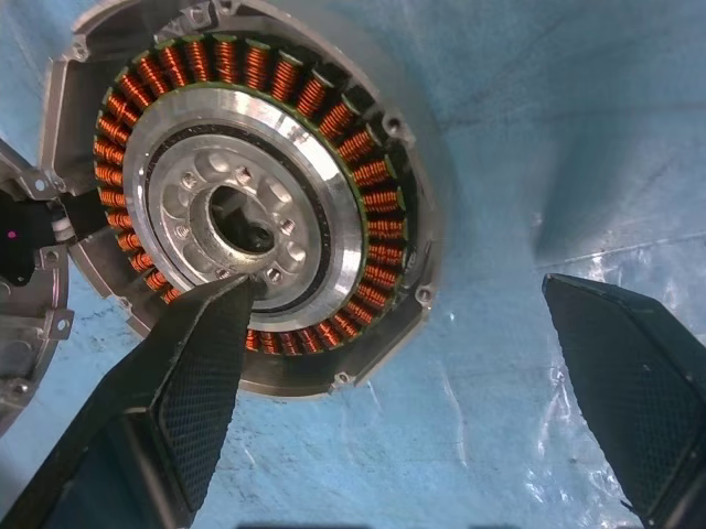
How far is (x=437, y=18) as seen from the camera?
92mm

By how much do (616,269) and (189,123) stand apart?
0.348 feet

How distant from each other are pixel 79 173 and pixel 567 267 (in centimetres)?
12.6

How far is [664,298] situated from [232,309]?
0.348 feet

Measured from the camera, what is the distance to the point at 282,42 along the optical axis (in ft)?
0.290

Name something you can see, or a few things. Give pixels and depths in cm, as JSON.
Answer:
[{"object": "round grey cast-metal motor housing", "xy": [237, 198], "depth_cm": 10.4}]

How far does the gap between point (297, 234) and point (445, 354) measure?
6.5cm

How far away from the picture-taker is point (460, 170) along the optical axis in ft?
0.345

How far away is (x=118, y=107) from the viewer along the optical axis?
0.315 feet

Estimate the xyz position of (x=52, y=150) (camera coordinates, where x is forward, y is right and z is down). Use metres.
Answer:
(0.106, -0.073, -0.028)

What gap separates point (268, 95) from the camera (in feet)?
0.279

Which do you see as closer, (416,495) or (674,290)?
(674,290)

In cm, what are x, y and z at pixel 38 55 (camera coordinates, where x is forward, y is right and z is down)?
(13.4, -9.7, -6.4)

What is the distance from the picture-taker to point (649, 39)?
0.084 m

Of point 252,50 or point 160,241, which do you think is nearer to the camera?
point 252,50

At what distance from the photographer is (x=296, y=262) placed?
0.104 meters

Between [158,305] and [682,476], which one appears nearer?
[682,476]

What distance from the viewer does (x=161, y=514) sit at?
6.4cm
